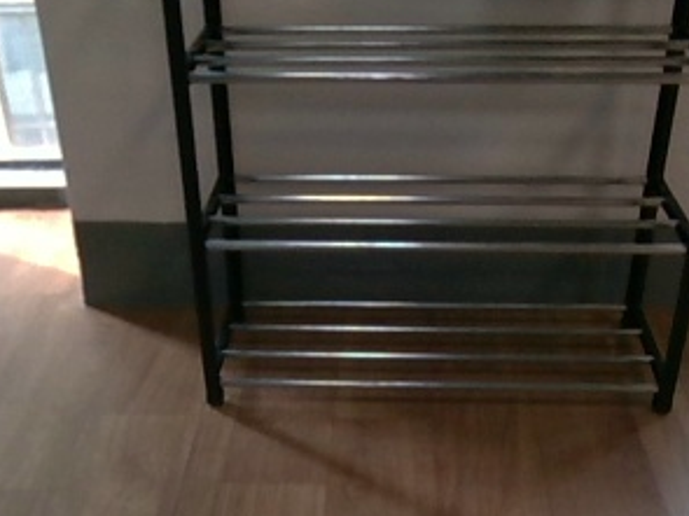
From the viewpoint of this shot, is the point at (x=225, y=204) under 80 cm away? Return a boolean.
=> false
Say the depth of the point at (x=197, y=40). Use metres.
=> 1.043 m
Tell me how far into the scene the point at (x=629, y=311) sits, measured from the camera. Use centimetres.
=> 118.8 cm
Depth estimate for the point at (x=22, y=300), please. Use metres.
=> 1.254 m
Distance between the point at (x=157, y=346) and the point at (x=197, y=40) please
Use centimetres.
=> 35.7 cm
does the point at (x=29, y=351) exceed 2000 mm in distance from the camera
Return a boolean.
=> false
